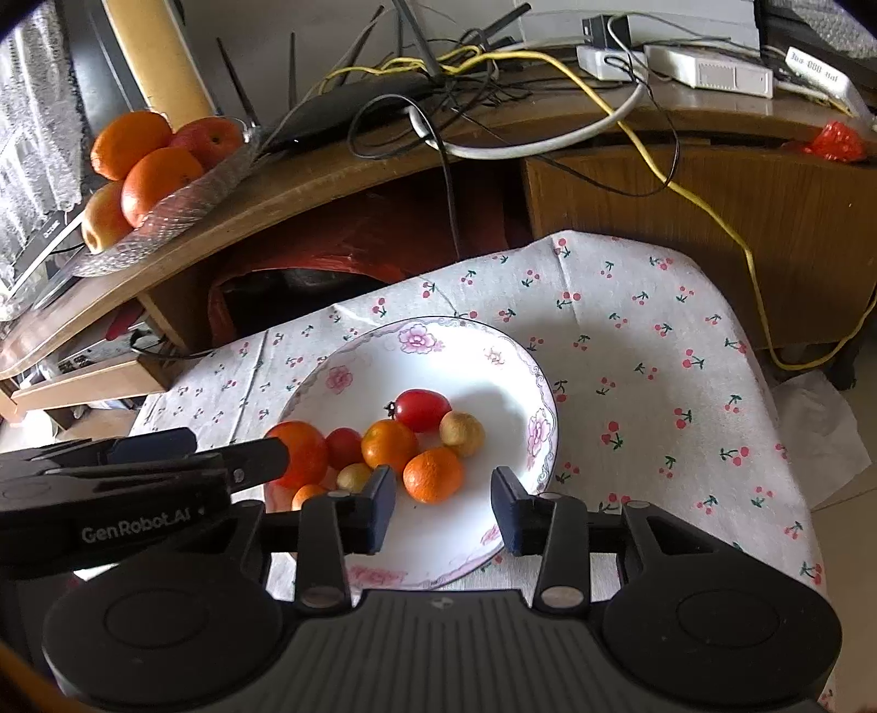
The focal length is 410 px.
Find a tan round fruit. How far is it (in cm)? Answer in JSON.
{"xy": [462, 434], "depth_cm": 22.6}
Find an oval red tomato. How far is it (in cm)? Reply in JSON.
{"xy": [420, 409], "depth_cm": 24.4}
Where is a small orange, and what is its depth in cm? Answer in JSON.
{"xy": [433, 475], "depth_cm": 21.1}
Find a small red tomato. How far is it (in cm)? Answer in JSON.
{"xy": [344, 447], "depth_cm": 24.5}
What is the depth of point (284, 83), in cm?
45.4
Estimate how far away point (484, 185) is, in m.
0.464
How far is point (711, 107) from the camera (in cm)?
21.9
